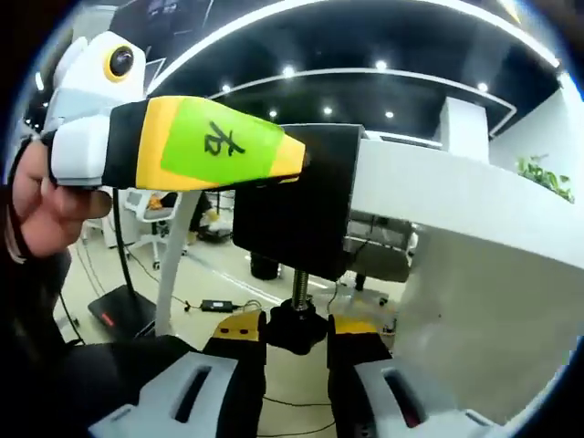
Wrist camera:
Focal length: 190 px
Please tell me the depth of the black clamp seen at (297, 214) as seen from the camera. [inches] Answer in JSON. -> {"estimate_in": 2.6}
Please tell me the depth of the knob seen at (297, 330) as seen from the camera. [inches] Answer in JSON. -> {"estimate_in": 3.6}
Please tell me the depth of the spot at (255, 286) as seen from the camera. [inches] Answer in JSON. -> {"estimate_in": 50.4}
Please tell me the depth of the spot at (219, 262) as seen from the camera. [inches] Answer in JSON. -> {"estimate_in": 60.6}
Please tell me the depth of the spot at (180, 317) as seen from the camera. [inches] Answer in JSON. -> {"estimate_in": 30.8}
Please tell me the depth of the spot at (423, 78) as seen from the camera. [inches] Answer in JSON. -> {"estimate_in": 72.9}
